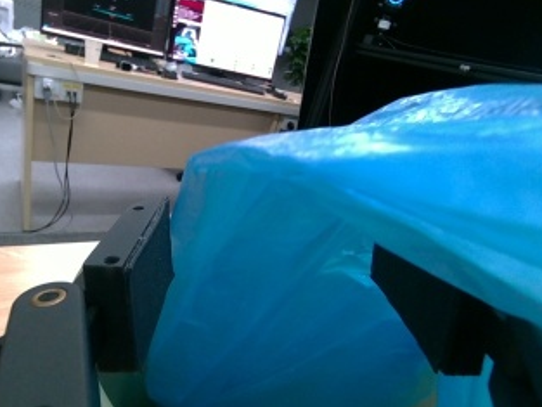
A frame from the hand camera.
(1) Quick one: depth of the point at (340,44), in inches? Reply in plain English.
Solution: Along the camera's viewing axis, the point at (340,44) is 59.2 inches out.
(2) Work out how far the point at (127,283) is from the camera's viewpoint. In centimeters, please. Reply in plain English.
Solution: The range from the camera to the point at (127,283) is 7.0 centimeters.
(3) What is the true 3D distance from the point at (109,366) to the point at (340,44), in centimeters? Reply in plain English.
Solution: In the real scene, the point at (109,366) and the point at (340,44) are separated by 160.5 centimeters, point to point.
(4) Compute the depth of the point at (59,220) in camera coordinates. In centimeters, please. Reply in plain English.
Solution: The range from the camera to the point at (59,220) is 171.4 centimeters.
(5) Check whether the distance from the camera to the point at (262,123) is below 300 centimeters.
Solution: Yep.
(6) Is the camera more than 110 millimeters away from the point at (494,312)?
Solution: Nope.
